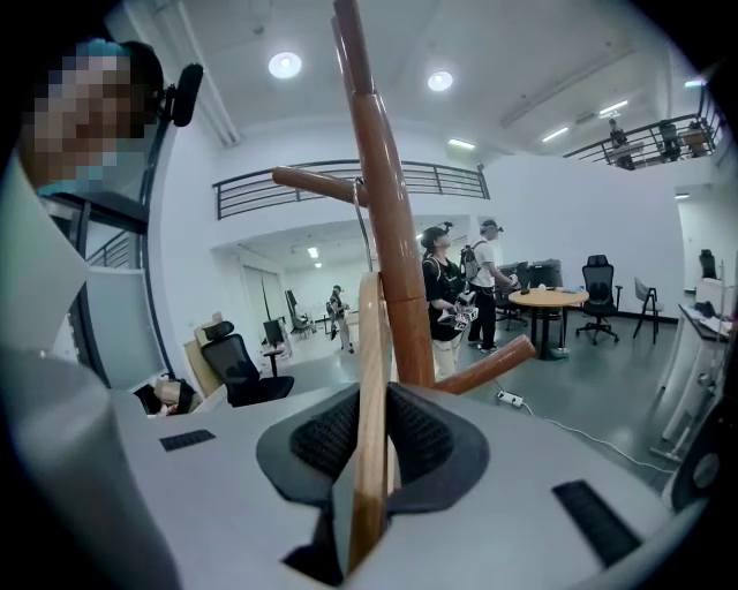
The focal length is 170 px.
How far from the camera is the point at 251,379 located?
160.8cm

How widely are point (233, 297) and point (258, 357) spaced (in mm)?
1512

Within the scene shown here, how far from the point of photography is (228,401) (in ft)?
4.173

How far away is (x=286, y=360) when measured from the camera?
3.826 metres

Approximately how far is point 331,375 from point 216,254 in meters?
3.134

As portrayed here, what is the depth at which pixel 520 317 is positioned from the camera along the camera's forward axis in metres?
3.027

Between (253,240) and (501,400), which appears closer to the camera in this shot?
(501,400)

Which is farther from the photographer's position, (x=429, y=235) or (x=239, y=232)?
(x=239, y=232)

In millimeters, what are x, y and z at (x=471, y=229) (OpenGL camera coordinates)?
(2560, 1759, -4014)

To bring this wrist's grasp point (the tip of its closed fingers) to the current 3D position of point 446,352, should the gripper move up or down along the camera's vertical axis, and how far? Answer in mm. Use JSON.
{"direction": "down", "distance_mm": 398}

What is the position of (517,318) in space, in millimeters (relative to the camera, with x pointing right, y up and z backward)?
(2958, -430, -2956)

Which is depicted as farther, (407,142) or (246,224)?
(407,142)

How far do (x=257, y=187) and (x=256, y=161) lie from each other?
66.4cm

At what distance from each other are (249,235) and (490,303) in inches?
163.31

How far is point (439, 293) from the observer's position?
1349 millimetres

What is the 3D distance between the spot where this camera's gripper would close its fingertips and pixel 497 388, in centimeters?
218.4

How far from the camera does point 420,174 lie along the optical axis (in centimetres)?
362.1

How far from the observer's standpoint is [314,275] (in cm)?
608.0

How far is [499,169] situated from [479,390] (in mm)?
5445

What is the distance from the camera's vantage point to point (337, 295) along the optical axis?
4281 mm

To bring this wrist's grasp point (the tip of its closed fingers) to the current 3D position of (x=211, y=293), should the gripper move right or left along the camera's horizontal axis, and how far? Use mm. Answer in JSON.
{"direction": "left", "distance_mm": 2752}

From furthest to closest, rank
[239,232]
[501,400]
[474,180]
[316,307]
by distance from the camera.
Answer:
[316,307] → [474,180] → [239,232] → [501,400]

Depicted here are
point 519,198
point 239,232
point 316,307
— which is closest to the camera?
point 239,232

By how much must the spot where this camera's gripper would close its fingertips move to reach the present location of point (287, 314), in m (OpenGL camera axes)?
(-3.026, -0.538, -5.787)

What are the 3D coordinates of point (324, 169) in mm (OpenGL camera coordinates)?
(-974, 2615, -3042)

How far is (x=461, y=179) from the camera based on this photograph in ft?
13.041

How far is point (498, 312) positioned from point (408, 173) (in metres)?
3.969
